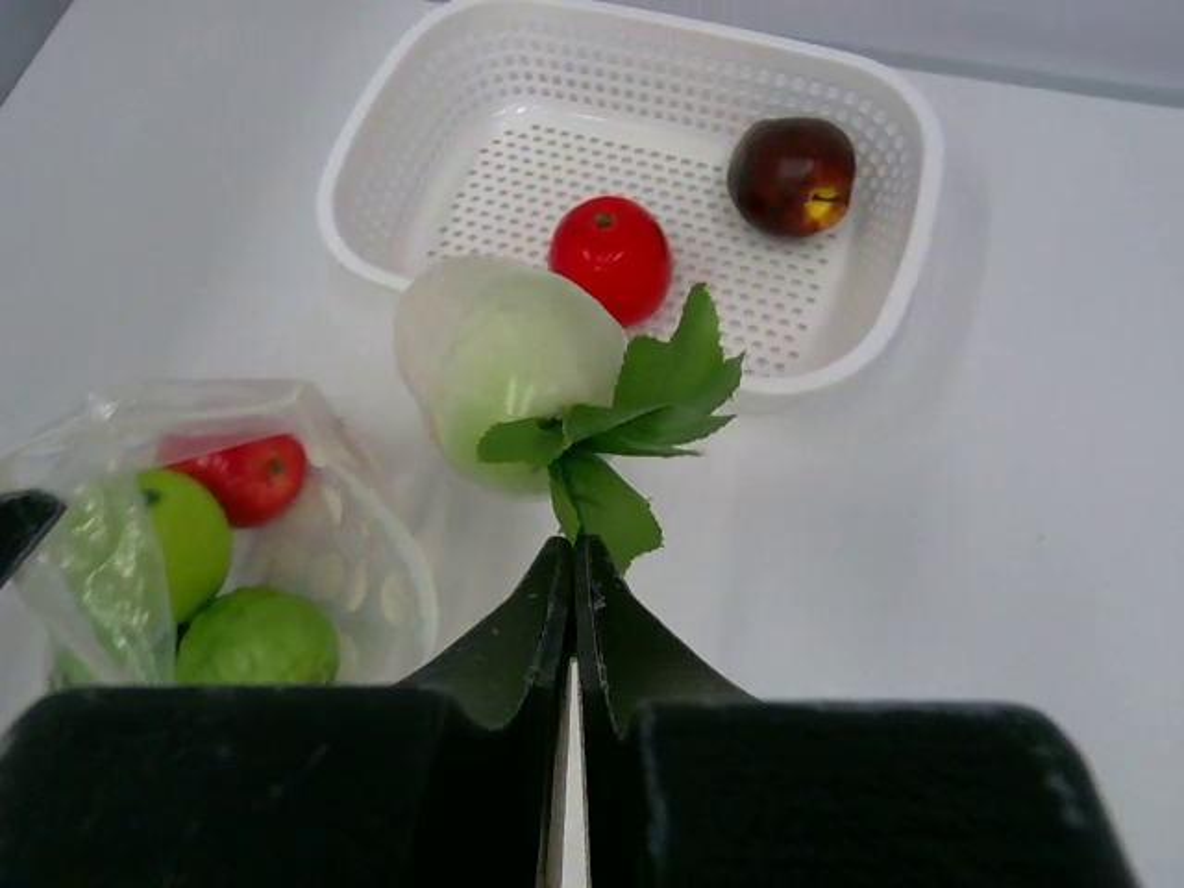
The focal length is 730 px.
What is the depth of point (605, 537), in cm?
15.0
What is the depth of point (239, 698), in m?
0.034
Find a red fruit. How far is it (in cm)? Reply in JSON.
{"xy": [611, 248], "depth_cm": 42.9}
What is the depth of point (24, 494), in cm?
25.5
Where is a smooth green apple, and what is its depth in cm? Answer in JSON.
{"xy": [187, 517], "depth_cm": 36.7}
